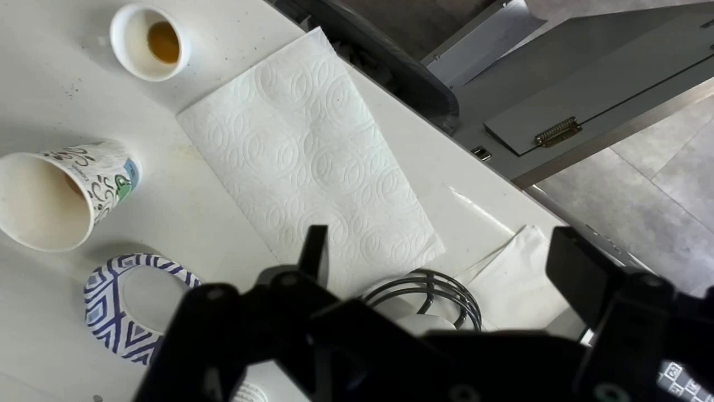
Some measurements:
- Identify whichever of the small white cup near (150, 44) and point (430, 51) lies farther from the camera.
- My answer is point (430, 51).
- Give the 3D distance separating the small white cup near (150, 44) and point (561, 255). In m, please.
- Just about 0.401 metres.
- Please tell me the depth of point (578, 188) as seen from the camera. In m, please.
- 1.366 metres from the camera.
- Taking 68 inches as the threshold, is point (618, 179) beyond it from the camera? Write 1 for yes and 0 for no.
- 0
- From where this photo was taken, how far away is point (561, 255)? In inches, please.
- Somewhere near 5.9 inches.
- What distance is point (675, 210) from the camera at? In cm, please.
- Maybe 138.7 centimetres.
